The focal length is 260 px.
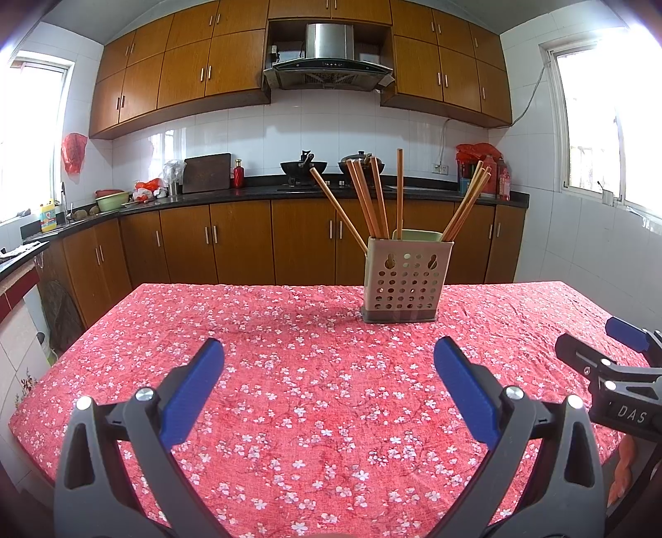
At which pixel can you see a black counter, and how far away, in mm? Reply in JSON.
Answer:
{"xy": [257, 193], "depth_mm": 1380}

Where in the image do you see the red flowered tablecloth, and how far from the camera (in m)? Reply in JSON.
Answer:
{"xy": [290, 373], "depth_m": 0.287}

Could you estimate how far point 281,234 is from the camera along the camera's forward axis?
4.670 feet

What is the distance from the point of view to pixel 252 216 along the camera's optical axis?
4.488 ft

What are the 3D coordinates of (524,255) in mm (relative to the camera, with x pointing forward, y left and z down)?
(1581, -1535, -118)

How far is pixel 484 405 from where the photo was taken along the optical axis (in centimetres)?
6.2

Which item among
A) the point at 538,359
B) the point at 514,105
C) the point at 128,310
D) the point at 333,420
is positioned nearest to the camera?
the point at 333,420

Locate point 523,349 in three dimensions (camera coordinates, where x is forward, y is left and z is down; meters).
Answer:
(0.297, -0.301, 0.124)

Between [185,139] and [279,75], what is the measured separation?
36.81 inches

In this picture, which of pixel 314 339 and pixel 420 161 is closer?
pixel 314 339

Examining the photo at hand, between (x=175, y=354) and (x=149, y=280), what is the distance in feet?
5.020

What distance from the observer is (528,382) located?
0.234 metres

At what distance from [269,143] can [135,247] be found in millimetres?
1229

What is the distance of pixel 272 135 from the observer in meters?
1.700

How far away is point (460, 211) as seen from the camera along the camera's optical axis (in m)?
0.319

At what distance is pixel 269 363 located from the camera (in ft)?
0.983

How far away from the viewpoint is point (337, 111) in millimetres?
1677

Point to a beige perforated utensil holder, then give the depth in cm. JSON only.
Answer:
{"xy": [404, 277], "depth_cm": 36.5}

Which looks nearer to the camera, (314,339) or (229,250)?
(314,339)

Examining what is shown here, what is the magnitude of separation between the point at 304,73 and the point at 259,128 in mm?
574
